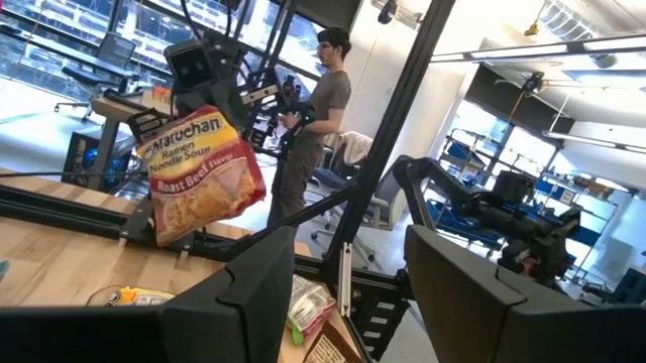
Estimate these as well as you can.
Along the tool's pointing axis, how far past the tip is the ramen packet at [207, 183]? (in mm) A rough figure will do.
190 mm.
Does the direction the gripper faces take it within 50 mm of the ramen packet at [207, 183]? (Y/N)
N.
